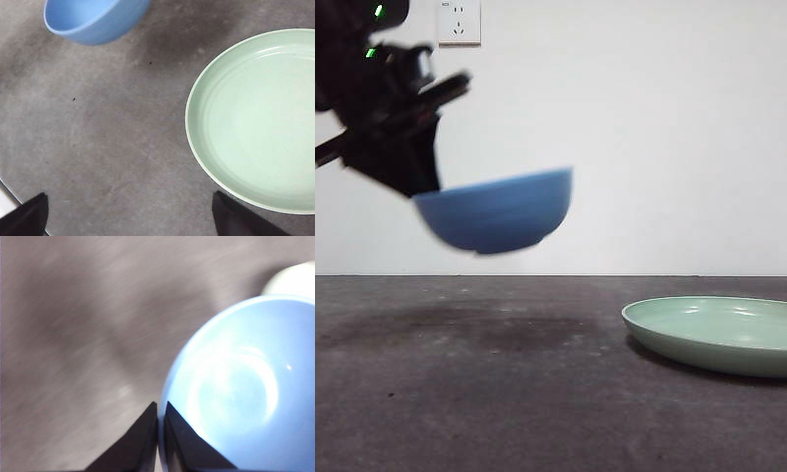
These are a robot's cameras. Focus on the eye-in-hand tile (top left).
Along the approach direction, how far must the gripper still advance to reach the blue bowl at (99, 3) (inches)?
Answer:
Roughly 12.0 in
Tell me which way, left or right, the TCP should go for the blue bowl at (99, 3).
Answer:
Left
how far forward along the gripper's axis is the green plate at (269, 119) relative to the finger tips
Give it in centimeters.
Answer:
Roughly 19.5 cm
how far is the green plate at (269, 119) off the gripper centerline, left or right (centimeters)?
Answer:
Right by 14.8 cm
